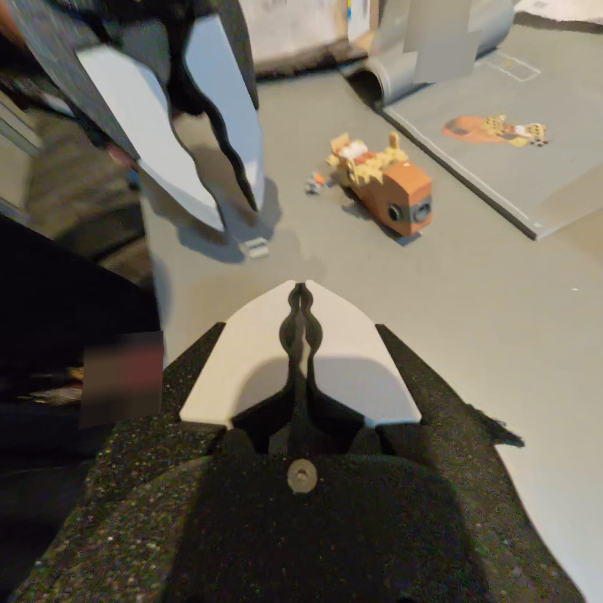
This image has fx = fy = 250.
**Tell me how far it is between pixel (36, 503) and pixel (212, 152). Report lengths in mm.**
About 325 millimetres

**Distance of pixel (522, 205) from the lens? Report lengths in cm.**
About 17.4 centimetres

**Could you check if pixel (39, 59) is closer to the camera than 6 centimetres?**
Nope

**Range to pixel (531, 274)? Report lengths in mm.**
About 157 millimetres

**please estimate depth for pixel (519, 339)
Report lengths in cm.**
About 14.4 centimetres

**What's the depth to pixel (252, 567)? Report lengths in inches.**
About 1.5 inches

